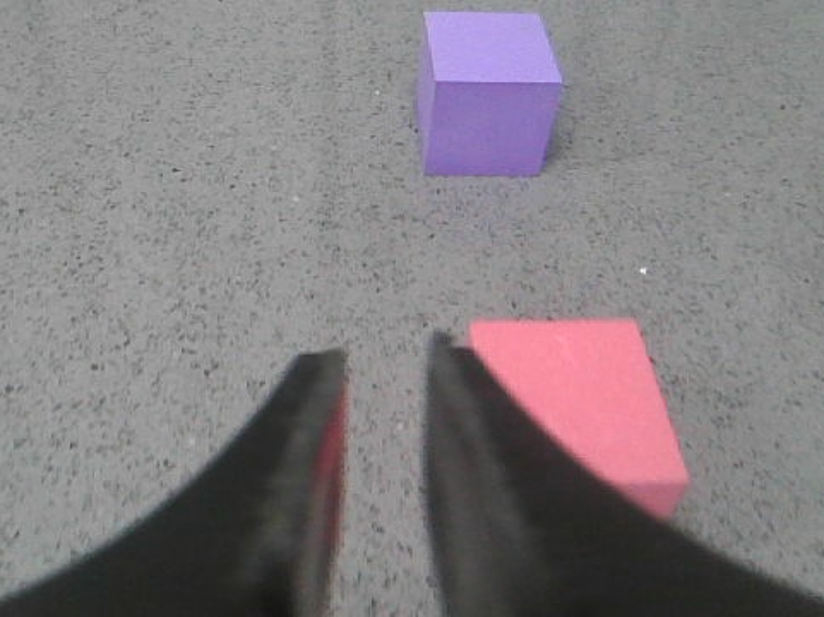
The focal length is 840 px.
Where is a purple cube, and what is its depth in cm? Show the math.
Location: (490, 84)
Edge pixels: (488, 173), (491, 12)
Apparent span = sqrt((491 - 488)**2 + (173 - 12)**2) = 161 px
Physical span ~ 8.0 cm
Distance = focal length * physical span / apparent span = 840 * 8.0 / 161 = 41.7 cm
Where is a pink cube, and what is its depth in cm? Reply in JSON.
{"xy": [581, 376], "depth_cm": 27.4}
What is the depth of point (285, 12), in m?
0.521
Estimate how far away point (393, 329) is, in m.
0.358
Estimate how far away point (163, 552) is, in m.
0.066
